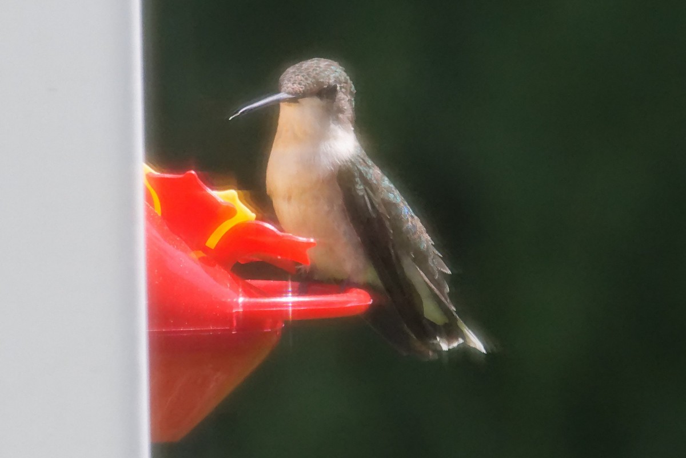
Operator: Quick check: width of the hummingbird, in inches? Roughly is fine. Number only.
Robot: 1
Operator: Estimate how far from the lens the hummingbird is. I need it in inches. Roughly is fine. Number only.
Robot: 11
